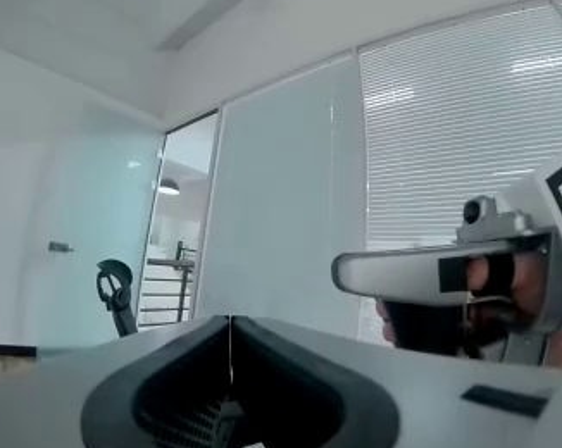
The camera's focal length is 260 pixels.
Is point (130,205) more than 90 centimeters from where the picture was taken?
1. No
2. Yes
2.
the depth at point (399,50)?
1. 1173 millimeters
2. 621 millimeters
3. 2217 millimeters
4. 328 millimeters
1.
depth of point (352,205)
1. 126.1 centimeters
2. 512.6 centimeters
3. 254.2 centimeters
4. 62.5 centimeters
1.
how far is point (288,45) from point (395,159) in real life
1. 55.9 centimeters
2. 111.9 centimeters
2.
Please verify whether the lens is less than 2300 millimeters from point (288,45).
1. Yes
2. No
1.
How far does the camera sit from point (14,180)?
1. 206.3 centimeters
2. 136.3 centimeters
2.
